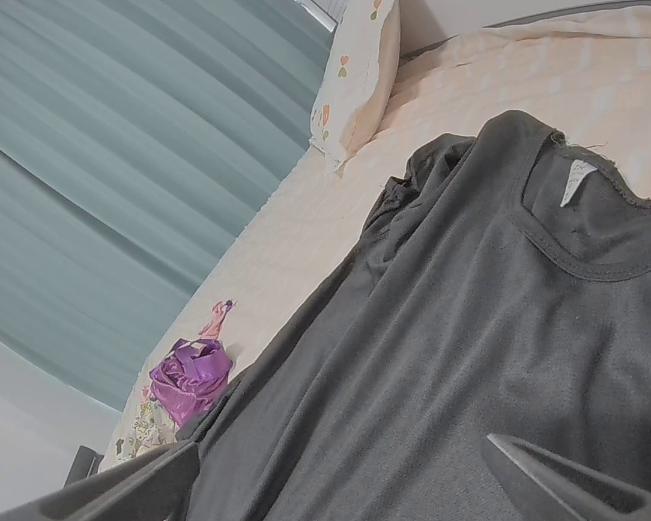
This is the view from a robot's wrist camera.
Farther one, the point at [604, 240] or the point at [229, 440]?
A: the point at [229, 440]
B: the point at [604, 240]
A
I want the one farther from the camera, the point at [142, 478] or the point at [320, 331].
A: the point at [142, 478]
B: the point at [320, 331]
B
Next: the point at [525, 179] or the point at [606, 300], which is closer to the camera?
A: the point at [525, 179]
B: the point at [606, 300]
B
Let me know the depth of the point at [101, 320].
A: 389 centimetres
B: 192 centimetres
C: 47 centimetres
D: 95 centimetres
B
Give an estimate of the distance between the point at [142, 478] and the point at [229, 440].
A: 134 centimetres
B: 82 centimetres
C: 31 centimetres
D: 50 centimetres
C
